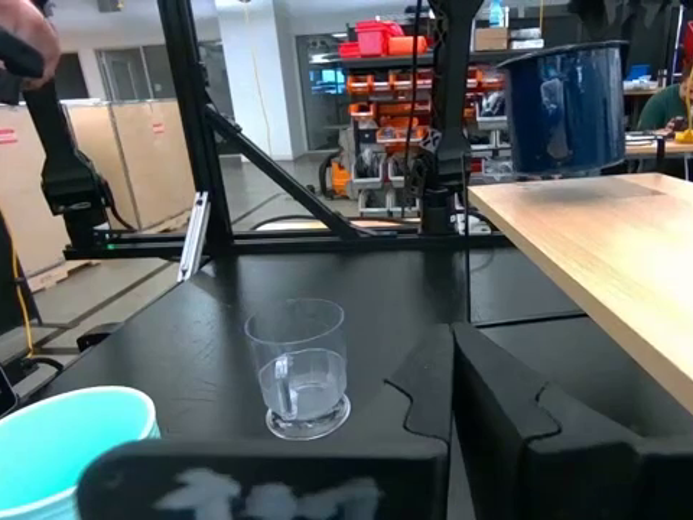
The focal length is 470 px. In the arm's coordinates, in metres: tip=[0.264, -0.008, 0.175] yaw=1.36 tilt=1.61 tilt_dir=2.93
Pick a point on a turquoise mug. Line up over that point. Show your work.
Turquoise mug: pixel (12, 474)
Where the gripper would land: (454, 457)
Error right in the picture ≈ -0.211 m
Error up in the picture ≈ 0.085 m (measured parallel to the ground, though from here the point appears below the landing spot)
Picture right, in the arm's axes = (cos(yaw), sin(yaw)) = (cos(1.36), sin(1.36)) = (0.209, 0.978)
Picture up, in the arm's axes = (-sin(yaw), cos(yaw)) = (-0.978, 0.209)
Move = error right × picture right + error up × picture up = -0.211 × (0.209, 0.978) + 0.085 × (-0.978, 0.209) = (-0.127, -0.189) m
Target = tip + move = (0.264, -0.008) + (-0.127, -0.189) = (0.137, -0.197) m
Distance to move = √((-0.127)² + (-0.189)²) = 0.228 m
Lined up already (within 0.02 m)? 0.228 ≥ 0.02, so no
